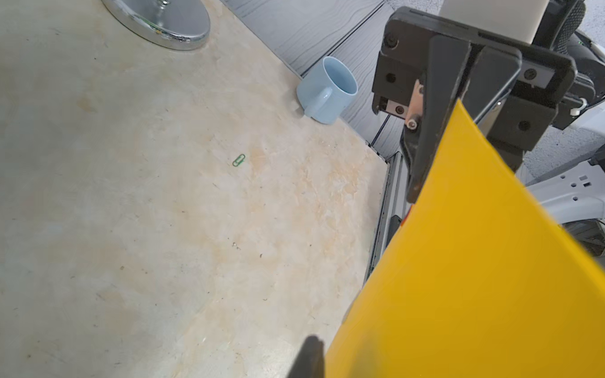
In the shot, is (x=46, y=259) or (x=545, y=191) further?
(x=545, y=191)

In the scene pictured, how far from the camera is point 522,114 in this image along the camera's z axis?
0.490 ft

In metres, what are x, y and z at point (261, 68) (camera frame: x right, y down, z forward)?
(-0.073, -0.214, 0.578)

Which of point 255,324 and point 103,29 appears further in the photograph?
point 103,29

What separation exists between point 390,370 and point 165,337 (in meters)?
0.292

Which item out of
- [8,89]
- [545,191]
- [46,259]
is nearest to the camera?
[46,259]

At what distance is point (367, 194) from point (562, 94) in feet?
1.520

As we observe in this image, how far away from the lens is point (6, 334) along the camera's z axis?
0.853 feet

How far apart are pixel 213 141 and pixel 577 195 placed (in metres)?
0.504

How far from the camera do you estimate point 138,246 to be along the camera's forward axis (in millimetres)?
332

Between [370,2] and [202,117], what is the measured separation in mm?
399

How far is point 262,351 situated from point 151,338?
4.49 inches

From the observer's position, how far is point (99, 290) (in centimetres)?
30.0

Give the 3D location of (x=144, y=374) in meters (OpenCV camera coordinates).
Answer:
(-0.134, 0.150, 0.291)

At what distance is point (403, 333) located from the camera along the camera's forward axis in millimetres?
76

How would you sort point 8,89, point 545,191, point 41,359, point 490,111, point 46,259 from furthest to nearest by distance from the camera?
1. point 545,191
2. point 8,89
3. point 46,259
4. point 41,359
5. point 490,111

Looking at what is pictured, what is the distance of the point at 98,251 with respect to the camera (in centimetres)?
31.3

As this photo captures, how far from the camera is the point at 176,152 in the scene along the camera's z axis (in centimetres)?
40.2

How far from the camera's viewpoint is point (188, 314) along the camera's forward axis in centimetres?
32.9

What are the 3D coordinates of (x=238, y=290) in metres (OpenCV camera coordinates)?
(-0.071, 0.109, 0.368)

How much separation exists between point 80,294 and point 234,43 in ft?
1.436

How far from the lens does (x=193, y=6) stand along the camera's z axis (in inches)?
20.17

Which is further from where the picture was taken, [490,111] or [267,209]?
[267,209]
